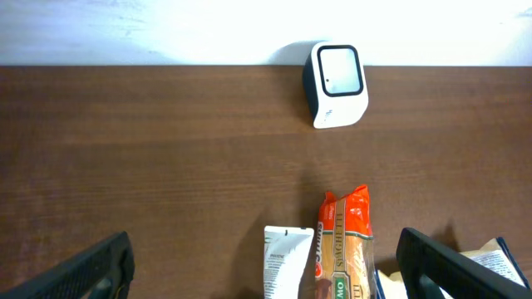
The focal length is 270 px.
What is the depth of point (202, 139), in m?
0.442
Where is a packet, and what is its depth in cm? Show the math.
Pixel: (344, 236)
Edges: (317, 244), (372, 241)
Apparent size = √((372 - 317)² + (244 - 241)²) = 55 px
Physical size ≈ 7.4 cm
Depth = focal length × physical size / apparent size = 270 × 7.4 / 55 = 36.3 cm
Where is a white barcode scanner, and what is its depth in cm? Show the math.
Pixel: (333, 70)
Edges: (327, 42), (342, 125)
Apparent size = √((342 - 327)² + (125 - 42)²) = 84 px
Physical size ≈ 14.5 cm
Depth = focal length × physical size / apparent size = 270 × 14.5 / 84 = 46.6 cm
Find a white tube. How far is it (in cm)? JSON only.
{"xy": [287, 240], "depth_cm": 35.4}
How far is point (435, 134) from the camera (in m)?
0.530
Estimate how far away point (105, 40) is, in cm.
43.1
